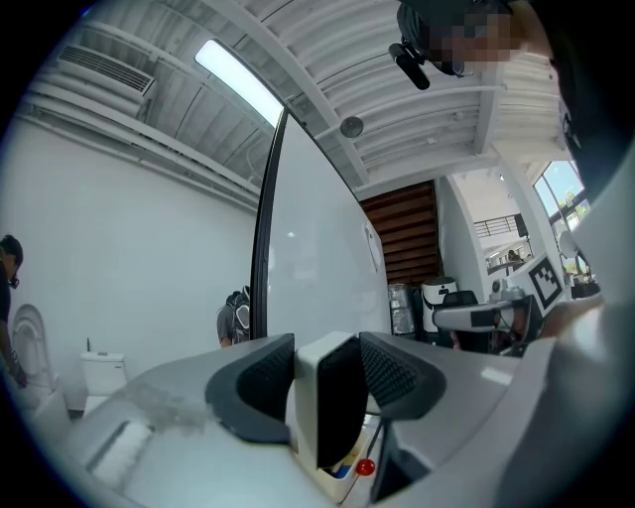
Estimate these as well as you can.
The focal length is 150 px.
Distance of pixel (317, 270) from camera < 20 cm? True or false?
False.

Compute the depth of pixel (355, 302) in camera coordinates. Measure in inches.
About 19.6 in.

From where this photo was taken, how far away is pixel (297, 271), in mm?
About 260 mm.

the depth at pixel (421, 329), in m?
About 2.070 m.

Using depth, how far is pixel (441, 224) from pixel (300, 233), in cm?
About 287.2 cm.

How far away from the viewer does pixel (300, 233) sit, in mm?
About 287 mm.

